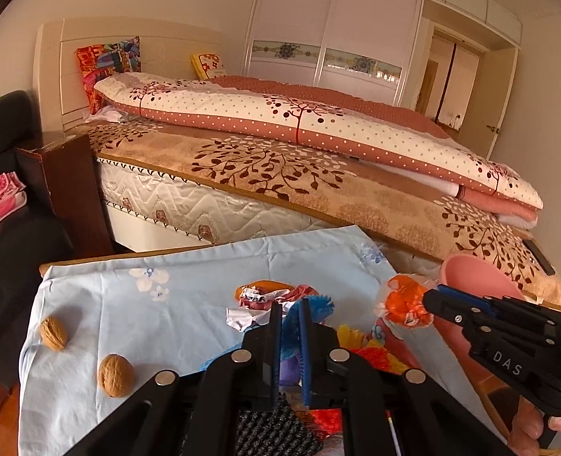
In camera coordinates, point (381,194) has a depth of 525 millimetres.
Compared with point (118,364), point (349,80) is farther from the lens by 2035 millimetres.
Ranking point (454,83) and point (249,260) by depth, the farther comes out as point (454,83).
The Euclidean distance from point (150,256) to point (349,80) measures 2628 millimetres.
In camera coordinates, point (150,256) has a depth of 277 millimetres.
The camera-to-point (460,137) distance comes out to 2534 millimetres.
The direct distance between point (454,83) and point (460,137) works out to 800 millimetres.
